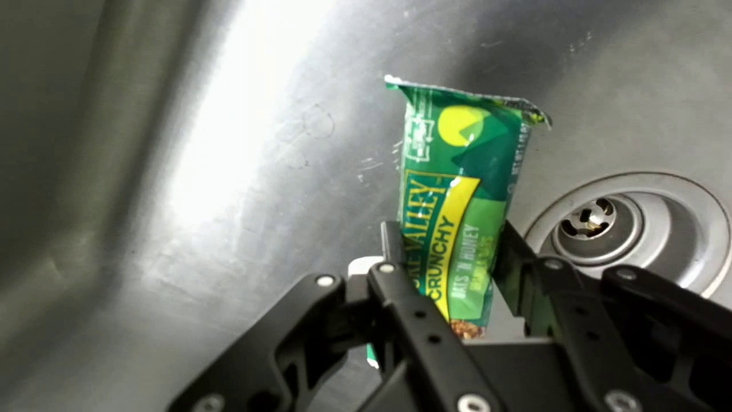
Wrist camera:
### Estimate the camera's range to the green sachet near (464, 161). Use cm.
13.7 cm

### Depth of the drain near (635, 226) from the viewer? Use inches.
8.7 in

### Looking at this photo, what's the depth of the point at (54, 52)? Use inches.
6.0 in

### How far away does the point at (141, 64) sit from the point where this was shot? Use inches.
7.5 in

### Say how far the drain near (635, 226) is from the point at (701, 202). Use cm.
3.1 cm

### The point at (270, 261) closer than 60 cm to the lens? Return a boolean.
True

